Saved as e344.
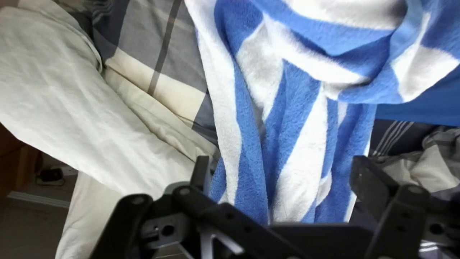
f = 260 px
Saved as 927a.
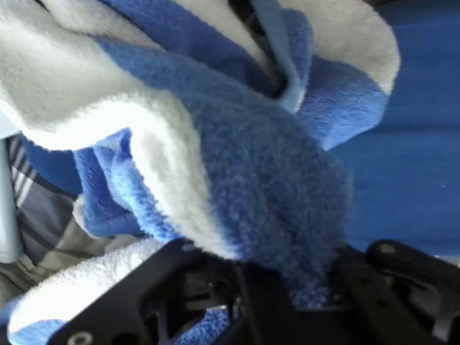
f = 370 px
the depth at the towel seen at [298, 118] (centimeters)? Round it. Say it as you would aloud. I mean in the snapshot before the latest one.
thirty-six centimetres

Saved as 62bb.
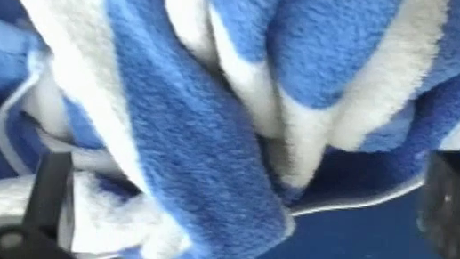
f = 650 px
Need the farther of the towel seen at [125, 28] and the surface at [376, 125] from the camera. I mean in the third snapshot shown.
the surface at [376, 125]

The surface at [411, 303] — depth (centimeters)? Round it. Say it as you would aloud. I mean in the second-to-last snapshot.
twelve centimetres

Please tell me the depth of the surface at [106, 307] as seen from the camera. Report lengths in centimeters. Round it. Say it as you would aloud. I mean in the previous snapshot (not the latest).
nine centimetres

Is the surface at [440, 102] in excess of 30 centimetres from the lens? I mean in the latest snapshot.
yep

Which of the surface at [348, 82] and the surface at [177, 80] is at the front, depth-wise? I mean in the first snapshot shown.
the surface at [348, 82]

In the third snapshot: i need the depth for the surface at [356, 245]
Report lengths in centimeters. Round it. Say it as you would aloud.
forty-nine centimetres

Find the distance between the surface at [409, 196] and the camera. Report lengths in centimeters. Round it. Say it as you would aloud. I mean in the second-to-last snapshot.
fifty-one centimetres

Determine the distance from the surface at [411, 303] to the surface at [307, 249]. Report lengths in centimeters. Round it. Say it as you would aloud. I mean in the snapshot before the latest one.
three centimetres

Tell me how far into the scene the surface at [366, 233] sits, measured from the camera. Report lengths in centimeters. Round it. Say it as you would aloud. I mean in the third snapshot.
forty-nine centimetres

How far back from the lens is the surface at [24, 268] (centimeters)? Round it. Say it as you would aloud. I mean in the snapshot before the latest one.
forty-six centimetres

